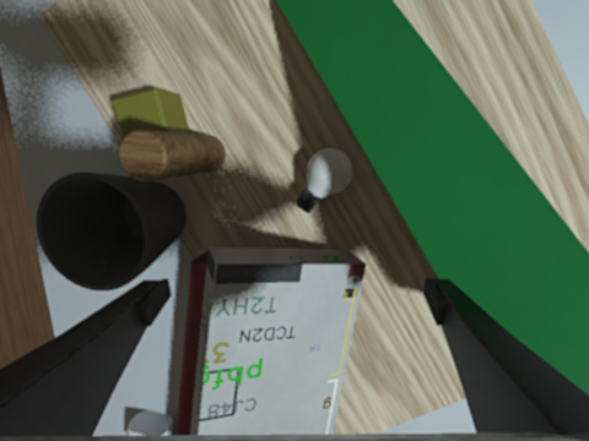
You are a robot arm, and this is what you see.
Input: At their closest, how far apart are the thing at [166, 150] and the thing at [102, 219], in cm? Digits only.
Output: 1.3
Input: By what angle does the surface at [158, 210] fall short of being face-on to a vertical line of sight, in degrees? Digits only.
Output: 81
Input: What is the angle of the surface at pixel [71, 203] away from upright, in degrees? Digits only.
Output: 9
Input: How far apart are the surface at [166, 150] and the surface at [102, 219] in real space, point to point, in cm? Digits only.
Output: 9.7
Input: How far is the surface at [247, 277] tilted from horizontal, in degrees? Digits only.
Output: 32
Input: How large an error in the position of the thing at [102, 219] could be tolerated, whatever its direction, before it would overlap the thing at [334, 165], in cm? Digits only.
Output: 7.2
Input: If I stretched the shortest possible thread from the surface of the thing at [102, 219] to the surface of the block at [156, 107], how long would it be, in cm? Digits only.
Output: 1.5
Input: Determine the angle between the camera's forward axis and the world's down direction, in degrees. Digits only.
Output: 17
